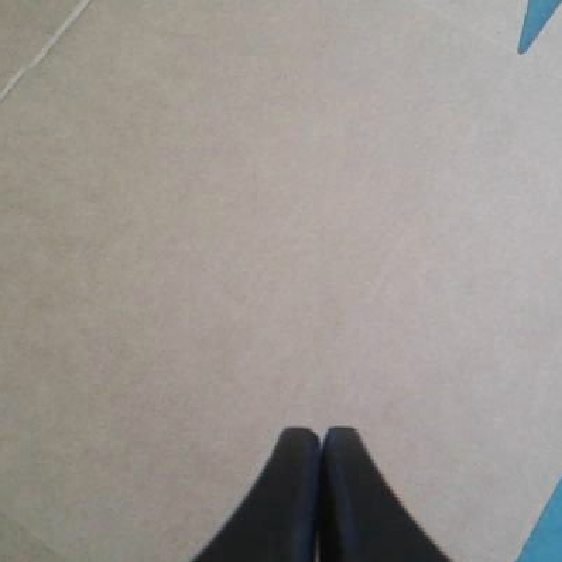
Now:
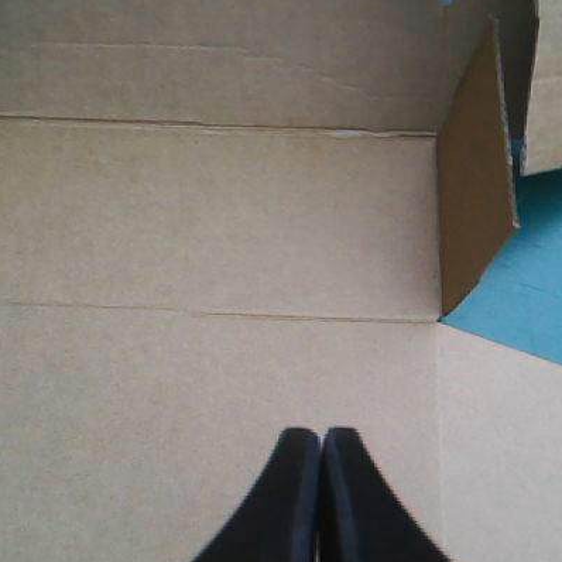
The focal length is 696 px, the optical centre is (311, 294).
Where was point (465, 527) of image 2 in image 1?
[490, 443]
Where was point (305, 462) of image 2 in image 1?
on the gripper
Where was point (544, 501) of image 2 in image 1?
out of view
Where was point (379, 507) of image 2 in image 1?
on the gripper
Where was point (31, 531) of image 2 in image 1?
[28, 445]
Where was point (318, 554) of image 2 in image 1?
on the gripper
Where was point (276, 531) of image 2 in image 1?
on the gripper
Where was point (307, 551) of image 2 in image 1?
on the gripper
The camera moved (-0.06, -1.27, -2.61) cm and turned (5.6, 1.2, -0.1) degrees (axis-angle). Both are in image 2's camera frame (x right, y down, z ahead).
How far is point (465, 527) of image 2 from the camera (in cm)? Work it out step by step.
In image 1: (490, 443)
Lens distortion: small
Corrected for the turn = (490, 443) rotated by (-5.6, -1.2, 0.1) degrees = (479, 515)
Disparity in x = 479 - 465 = 14 px
Pixels from centre = 479 - 311 = 168 px
Depth = (focal length * move right - pixels from centre * move ahead) / disparity = (696 * (-0.06) - 168 * (-2.61)) / 14 = (-41.76 - (-438.48)) / 14 = 396.72 / 14 = 28.3 cm
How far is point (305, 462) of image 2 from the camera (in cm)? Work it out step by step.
In image 1: it moves with the camera, so can't triangulate
Estimated depth ≈ 10.3 cm
